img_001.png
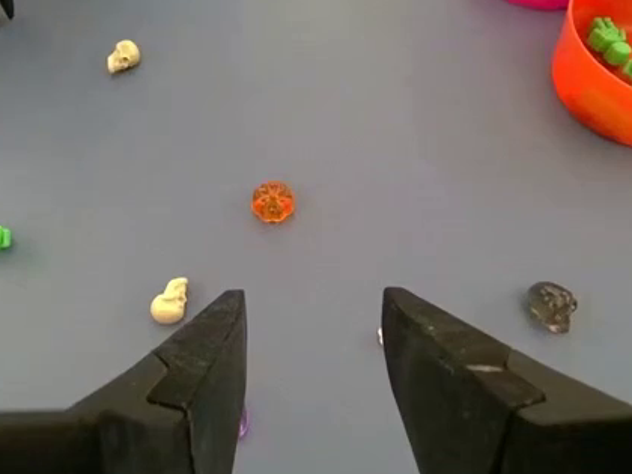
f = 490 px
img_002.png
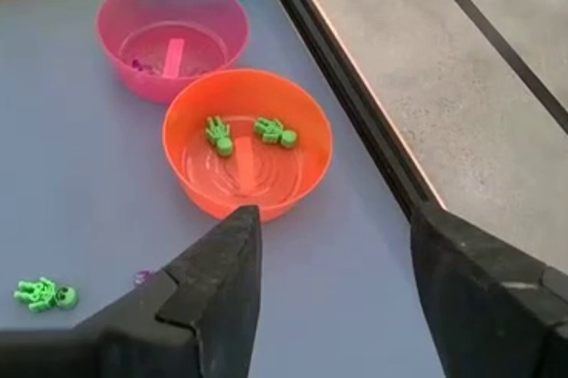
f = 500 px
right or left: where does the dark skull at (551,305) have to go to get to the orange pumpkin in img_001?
Left
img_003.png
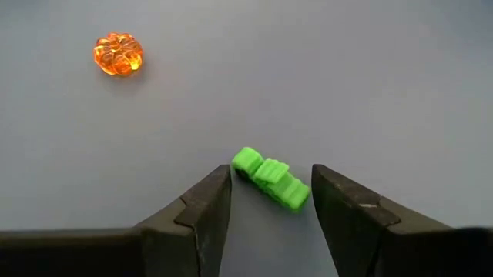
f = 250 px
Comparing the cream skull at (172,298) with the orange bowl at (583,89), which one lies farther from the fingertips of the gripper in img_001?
The orange bowl
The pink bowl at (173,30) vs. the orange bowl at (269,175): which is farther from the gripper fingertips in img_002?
The pink bowl
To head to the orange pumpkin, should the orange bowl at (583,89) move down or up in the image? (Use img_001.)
Down
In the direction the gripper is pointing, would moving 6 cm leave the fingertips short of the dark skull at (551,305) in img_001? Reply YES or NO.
YES
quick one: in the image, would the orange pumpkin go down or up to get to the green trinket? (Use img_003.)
Down
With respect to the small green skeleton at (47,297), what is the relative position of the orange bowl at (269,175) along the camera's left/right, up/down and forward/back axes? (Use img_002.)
13.1 cm right; 6.9 cm up; 8.2 cm forward
